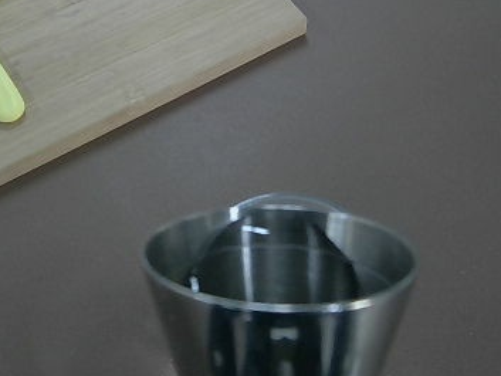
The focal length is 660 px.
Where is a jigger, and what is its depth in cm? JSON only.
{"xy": [280, 290], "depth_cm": 23.9}
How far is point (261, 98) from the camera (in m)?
0.476
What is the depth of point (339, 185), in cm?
43.8
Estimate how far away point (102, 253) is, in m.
0.414
